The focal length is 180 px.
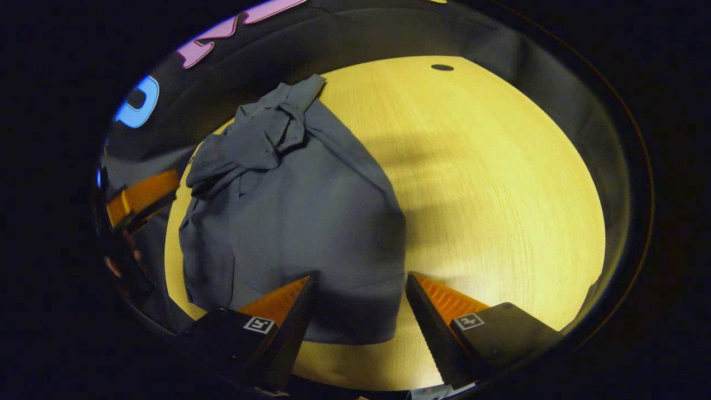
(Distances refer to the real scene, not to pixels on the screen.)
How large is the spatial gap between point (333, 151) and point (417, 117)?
0.407ft

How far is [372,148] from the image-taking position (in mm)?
204

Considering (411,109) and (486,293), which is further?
(411,109)

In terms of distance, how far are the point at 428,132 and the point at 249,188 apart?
26.8 centimetres

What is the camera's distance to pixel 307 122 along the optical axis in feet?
0.81

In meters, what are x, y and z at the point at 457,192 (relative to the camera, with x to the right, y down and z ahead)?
(0.097, -0.009, 0.150)

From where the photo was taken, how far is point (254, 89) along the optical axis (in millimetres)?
393

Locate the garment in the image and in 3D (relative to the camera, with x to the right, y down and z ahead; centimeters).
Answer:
(295, 222), at (-6.6, 2.7, 18.6)

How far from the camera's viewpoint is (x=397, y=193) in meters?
0.17

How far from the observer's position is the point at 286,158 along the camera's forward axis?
0.24 m

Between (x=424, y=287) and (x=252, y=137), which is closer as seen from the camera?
(x=424, y=287)

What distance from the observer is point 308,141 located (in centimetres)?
23.8

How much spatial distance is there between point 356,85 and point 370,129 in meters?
0.17

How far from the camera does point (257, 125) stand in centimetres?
26.0

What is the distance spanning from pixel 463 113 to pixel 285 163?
10.33 inches

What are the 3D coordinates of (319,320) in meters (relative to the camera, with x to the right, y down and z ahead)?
(-0.034, 0.128, 0.130)

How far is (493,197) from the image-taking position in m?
0.14
